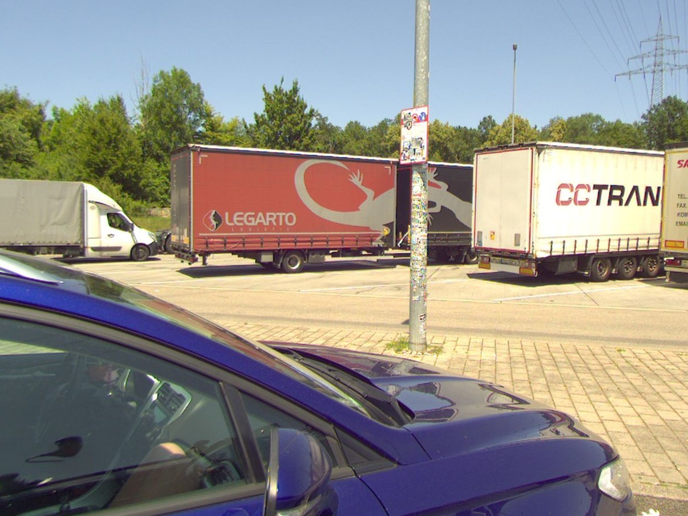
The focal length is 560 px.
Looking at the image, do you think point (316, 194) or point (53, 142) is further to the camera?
point (53, 142)

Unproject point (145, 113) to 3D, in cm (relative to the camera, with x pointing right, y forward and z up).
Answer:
(-1599, 4472, 1121)

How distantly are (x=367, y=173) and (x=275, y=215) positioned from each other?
395 cm

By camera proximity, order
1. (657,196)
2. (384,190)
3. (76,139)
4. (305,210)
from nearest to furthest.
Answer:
(657,196) < (305,210) < (384,190) < (76,139)

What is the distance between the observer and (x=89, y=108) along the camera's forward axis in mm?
37592

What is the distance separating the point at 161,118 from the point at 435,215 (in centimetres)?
2585

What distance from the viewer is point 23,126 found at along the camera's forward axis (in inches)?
1579

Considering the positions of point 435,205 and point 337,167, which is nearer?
point 337,167

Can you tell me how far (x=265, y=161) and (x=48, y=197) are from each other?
371 inches

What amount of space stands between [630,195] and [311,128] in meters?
31.4

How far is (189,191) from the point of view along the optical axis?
17.2 m

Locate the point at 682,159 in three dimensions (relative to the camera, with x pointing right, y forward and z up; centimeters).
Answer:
(954, 1570, 267)

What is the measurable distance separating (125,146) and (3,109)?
13.4m

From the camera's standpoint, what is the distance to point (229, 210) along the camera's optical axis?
17898mm

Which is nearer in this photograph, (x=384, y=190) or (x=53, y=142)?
(x=384, y=190)

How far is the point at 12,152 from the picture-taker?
124 ft

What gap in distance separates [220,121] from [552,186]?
31.8 m

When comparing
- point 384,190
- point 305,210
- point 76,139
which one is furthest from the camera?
point 76,139

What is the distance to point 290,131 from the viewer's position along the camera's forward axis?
44543 millimetres

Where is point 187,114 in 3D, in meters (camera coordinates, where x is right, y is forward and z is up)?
(-11.53, 40.90, 10.12)

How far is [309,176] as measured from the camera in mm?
19276

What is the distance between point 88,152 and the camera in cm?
3629

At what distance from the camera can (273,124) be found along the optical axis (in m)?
43.2
